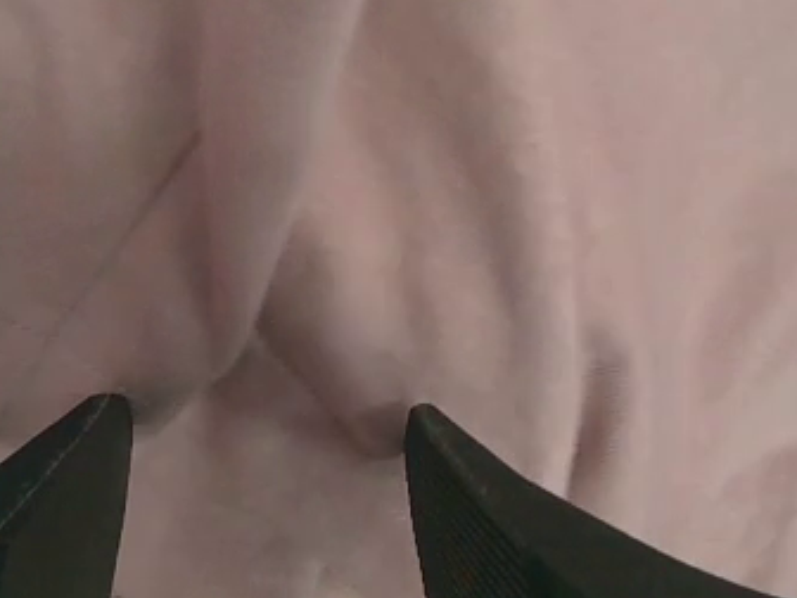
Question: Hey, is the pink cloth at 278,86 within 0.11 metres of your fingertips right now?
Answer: Yes.

